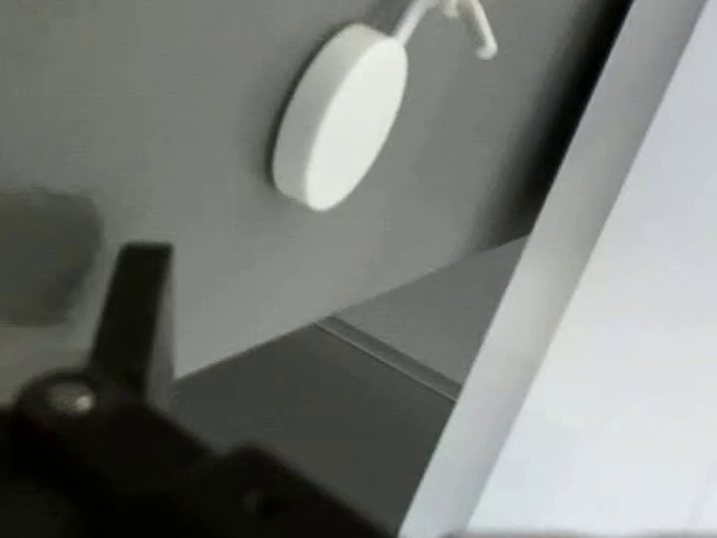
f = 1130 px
Which has the larger depth value, the spot at pixel (690,237) or the spot at pixel (449,54)?

spot at pixel (690,237)

Which has the larger depth value, the spot at pixel (280,106) or the spot at pixel (610,509)?

spot at pixel (610,509)

Which has the larger depth value, the spot at pixel (585,272) or the spot at pixel (83,428)?

spot at pixel (585,272)

Give me the range from the camera to the spot at pixel (679,43). Use cm.

34.6

Next, the distance between the spot at pixel (690,237) and the spot at pixel (679,43). Use cm.

5.8

Tell me how far it is between the spot at pixel (280,106) and the spot at pixel (610,509). Use cm.

22.0

Work out how far the spot at pixel (585,272) is from the spot at pixel (83,428). Use cm.

27.0

